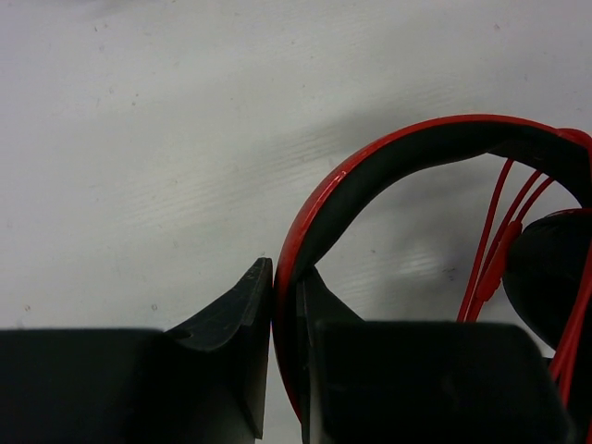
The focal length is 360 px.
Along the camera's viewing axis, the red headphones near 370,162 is 0.128 meters out.
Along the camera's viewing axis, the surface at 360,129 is 0.245 meters out.
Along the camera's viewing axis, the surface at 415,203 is 0.245 meters out.
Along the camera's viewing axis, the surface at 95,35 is 0.250 meters out.
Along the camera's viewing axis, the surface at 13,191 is 0.254 meters out.
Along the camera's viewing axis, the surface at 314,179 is 0.247 meters out.
